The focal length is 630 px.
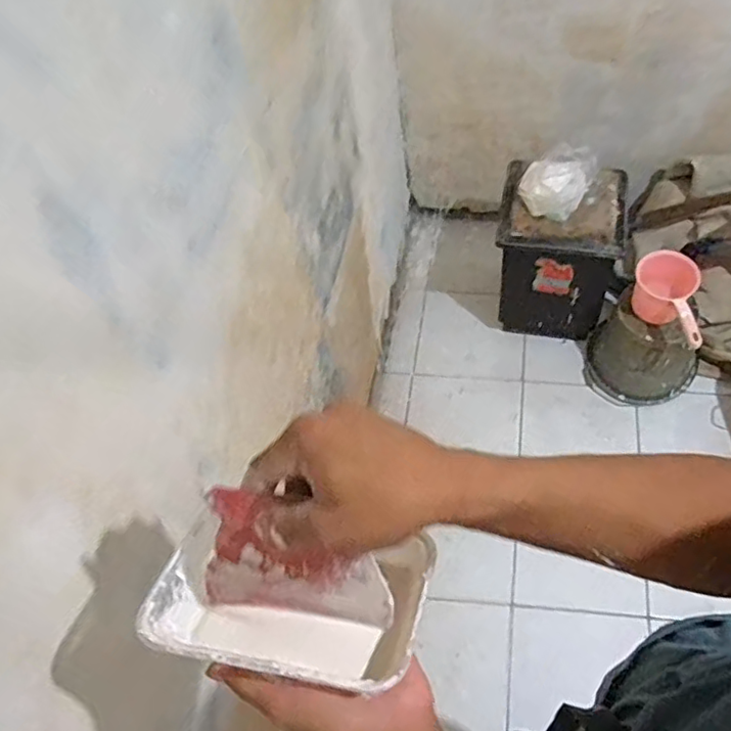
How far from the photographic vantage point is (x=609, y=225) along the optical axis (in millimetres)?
1367

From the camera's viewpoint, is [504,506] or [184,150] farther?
[184,150]

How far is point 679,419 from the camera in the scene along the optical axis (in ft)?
4.832

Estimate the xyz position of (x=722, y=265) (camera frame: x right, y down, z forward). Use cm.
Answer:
(84.4, -23.8, 139.9)

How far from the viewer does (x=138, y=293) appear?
606 mm

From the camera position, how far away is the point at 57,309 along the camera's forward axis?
50.5 cm

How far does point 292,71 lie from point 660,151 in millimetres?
1104

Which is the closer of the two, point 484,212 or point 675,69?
point 675,69

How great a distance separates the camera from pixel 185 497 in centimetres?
68.0

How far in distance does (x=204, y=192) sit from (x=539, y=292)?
3.300ft

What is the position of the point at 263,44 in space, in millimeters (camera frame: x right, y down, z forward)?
(-126, -414, 880)

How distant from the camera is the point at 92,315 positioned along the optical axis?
543 mm

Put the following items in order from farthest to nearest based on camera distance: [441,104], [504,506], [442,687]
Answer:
[441,104], [442,687], [504,506]

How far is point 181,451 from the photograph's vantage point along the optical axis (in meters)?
0.684

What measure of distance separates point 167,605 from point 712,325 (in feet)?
4.810

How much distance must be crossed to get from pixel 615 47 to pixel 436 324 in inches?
31.48

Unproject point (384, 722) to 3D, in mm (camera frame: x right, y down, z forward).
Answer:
(12, 213, 358)

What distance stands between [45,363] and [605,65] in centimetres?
148.9

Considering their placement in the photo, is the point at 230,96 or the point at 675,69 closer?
the point at 230,96

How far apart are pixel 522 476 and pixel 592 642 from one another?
3.295 feet

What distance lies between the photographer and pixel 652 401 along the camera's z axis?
4.918 feet

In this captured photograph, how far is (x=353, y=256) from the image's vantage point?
4.422 ft

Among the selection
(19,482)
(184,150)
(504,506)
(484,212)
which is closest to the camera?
(504,506)
